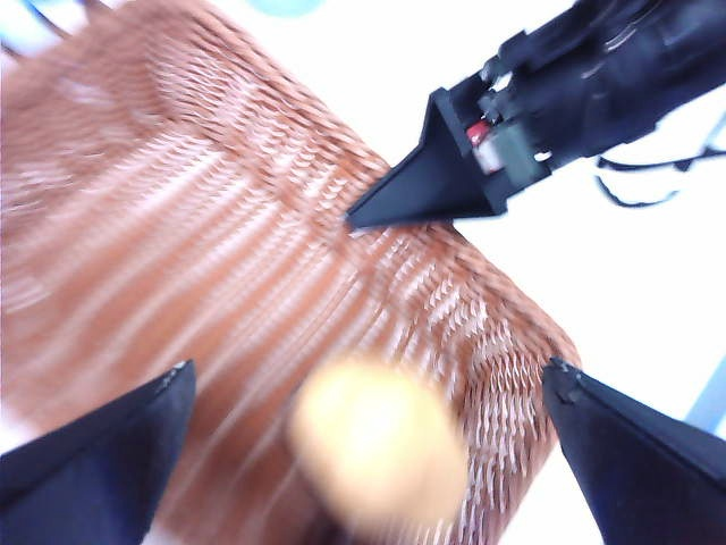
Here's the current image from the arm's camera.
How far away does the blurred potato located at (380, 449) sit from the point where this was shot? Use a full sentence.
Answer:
Measured from the camera, the blurred potato located at (380, 449) is 10.6 centimetres away.
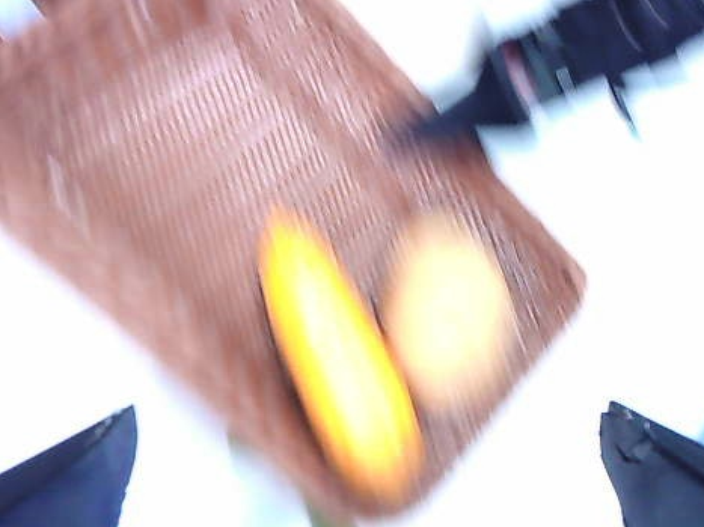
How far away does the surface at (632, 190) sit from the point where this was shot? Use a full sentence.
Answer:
Measured from the camera, the surface at (632, 190) is 55.8 centimetres away.
